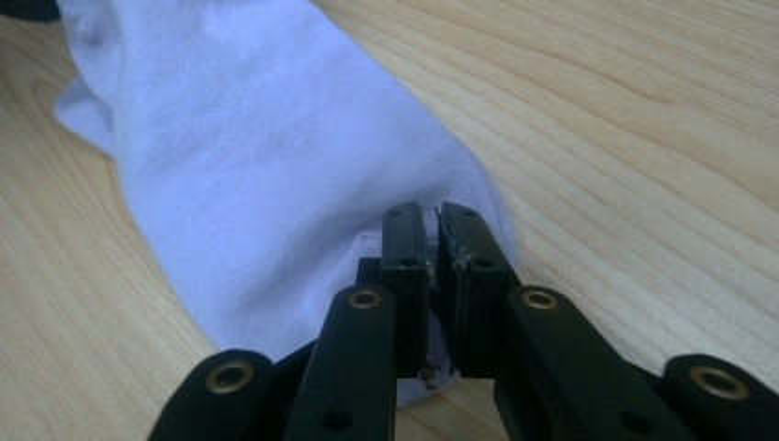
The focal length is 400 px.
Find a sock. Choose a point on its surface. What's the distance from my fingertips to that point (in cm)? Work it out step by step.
Where the fingertips would meet: at (420, 250), depth ≈ 11.2 cm
Sock: at (269, 138), depth ≈ 10.0 cm
Forward = object depth - fingertip depth = 10.0 - 11.2 = -1.2 cm
Right of the fingertips ≈ -3.9 cm
Down from the fingertips ≈ -2.9 cm
Total distance = sqrt(forward^2 + right^2 + down^2) = sqrt((-1.2)^2 + (-3.9)^2 + (-2.9)^2) = 5.0 cm
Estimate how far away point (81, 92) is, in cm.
14.9
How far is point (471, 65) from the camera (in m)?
0.14
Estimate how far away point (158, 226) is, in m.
0.10
